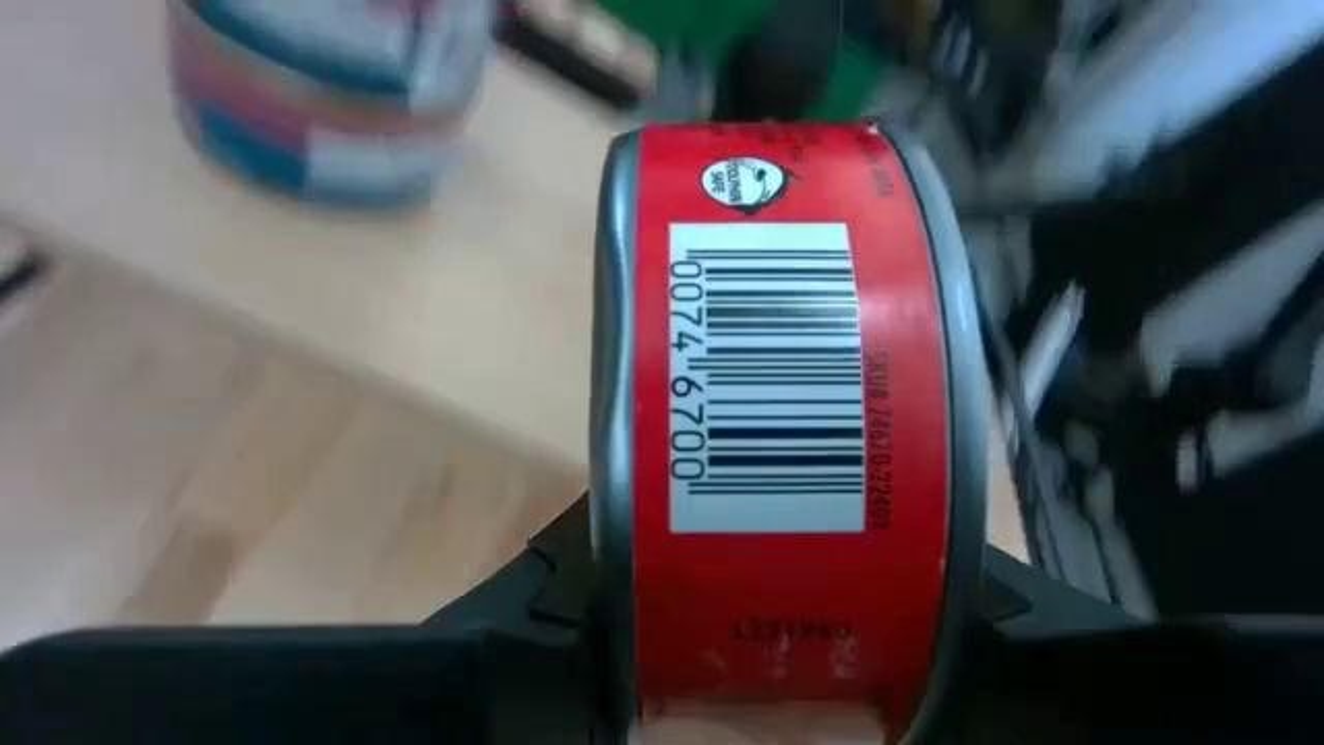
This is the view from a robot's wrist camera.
**Question:** teleop here, will the red-sided tin at (789, 365) fit between the pads at 9 cm open?
**Answer:** Yes

**Question:** I need the length of the red-sided tin at (789, 365).
**Answer:** 6.3 cm

**Question:** Where along the depth axis is the red-sided tin at (789, 365), counting from the camera?
**Answer:** 6.4 cm

